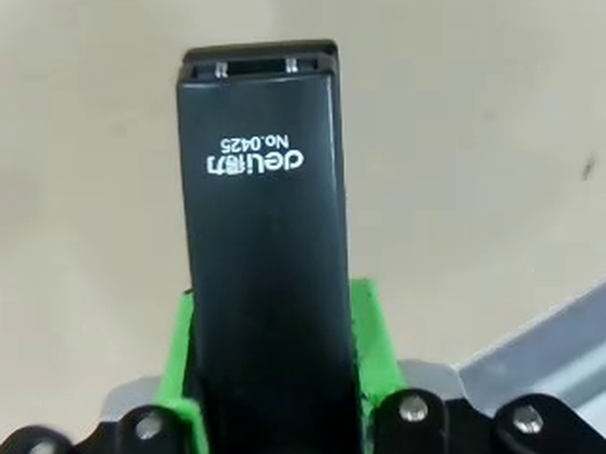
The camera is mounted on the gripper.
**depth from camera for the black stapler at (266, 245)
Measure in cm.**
11.7 cm.

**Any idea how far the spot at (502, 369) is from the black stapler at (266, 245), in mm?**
1537 mm.

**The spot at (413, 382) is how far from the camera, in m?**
0.123 m.

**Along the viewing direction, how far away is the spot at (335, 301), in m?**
0.119 m.

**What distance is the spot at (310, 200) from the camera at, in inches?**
4.5 in.

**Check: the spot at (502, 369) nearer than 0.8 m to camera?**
No.

